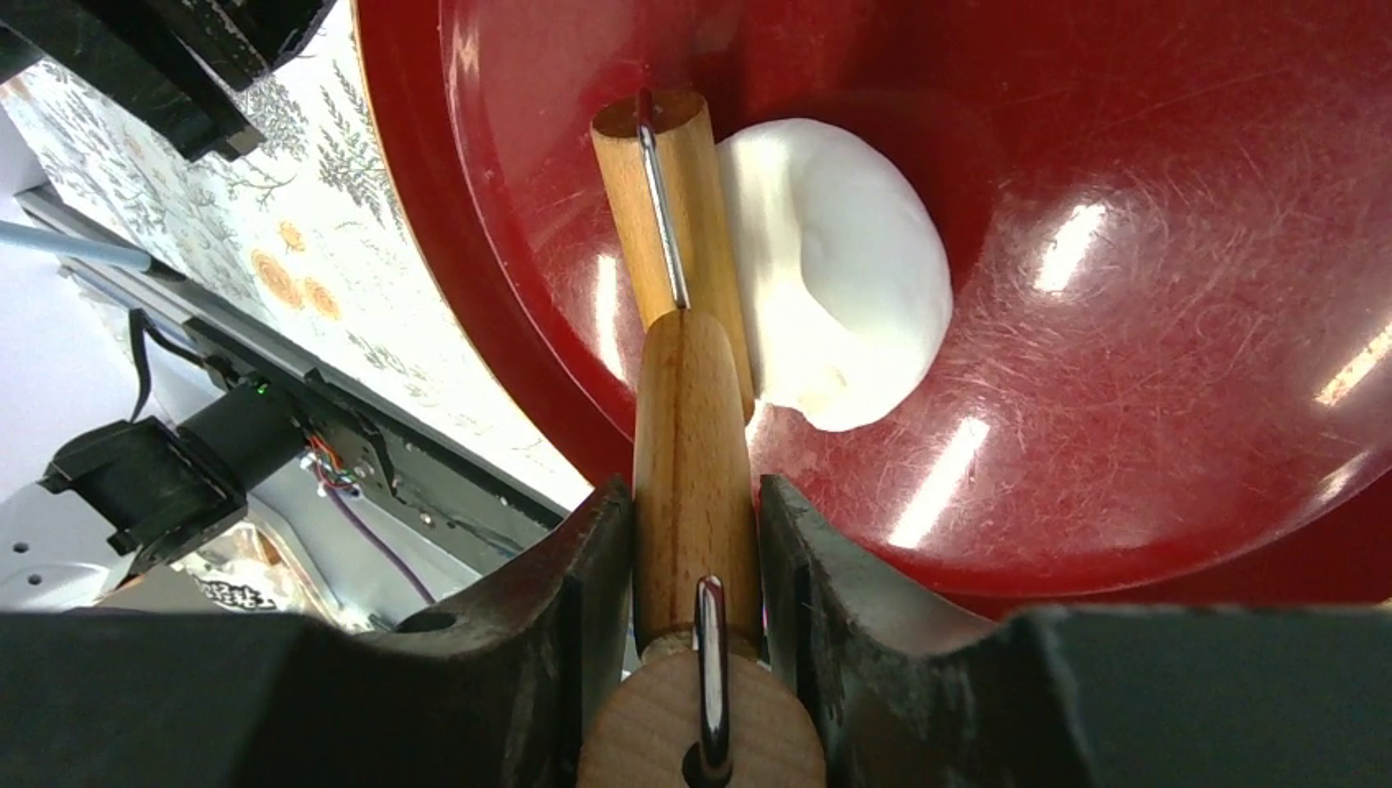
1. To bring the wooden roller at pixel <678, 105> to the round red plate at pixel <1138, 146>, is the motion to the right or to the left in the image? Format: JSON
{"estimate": "right"}
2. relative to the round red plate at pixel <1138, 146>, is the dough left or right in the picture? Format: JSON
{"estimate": "left"}
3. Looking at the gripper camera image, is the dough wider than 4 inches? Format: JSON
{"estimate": false}
